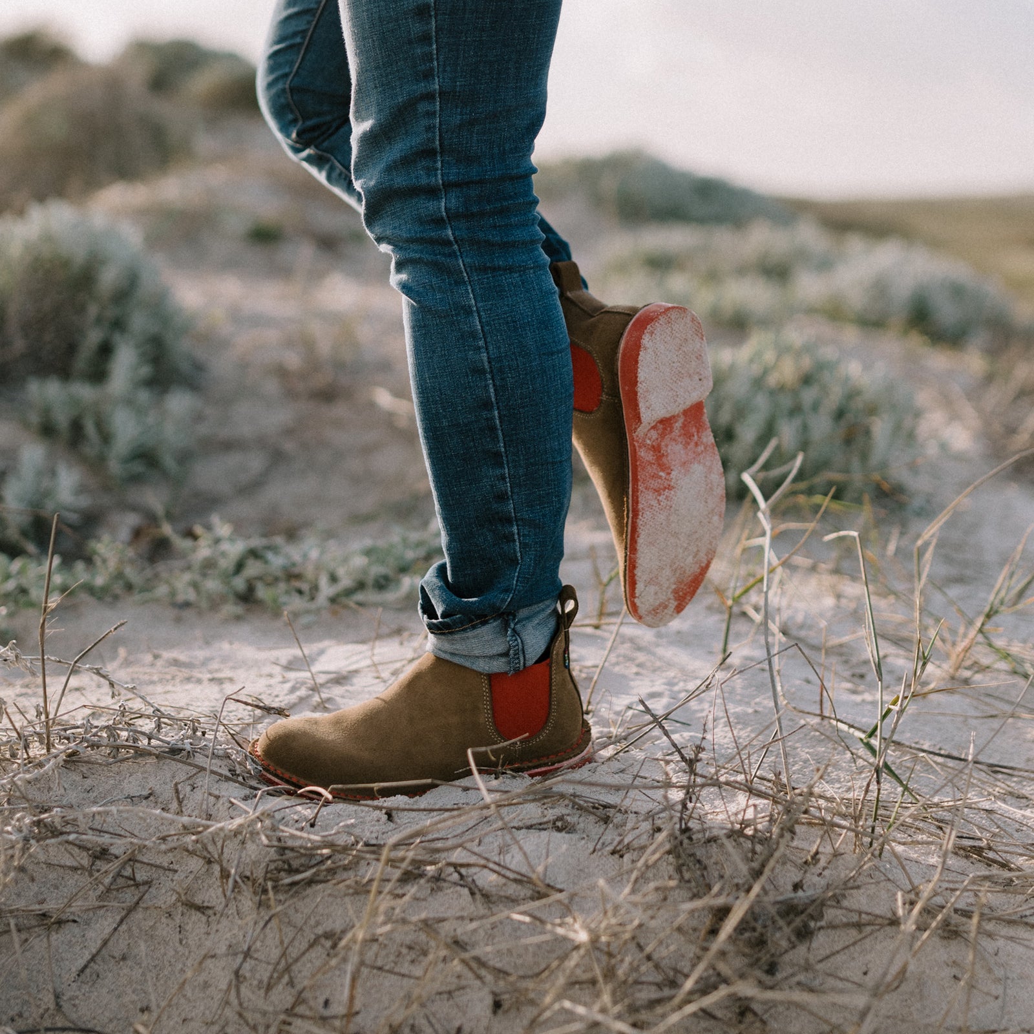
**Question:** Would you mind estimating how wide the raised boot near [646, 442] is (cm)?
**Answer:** In reality, the raised boot near [646, 442] is 10.8 centimetres wide.

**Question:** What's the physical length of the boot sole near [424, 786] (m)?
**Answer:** The estimated length of the boot sole near [424, 786] is 0.285 metres.

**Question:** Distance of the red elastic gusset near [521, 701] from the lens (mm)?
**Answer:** The red elastic gusset near [521, 701] sits 1015 millimetres from the camera.

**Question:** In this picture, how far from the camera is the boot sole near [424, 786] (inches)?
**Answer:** From the lens, the boot sole near [424, 786] is about 40.2 inches away.

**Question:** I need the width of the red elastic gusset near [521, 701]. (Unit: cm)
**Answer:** A gripper closing on the red elastic gusset near [521, 701] needs an opening of about 5.0 centimetres.

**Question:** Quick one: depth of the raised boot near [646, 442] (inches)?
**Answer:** The distance from the camera to the raised boot near [646, 442] is 39.6 inches.

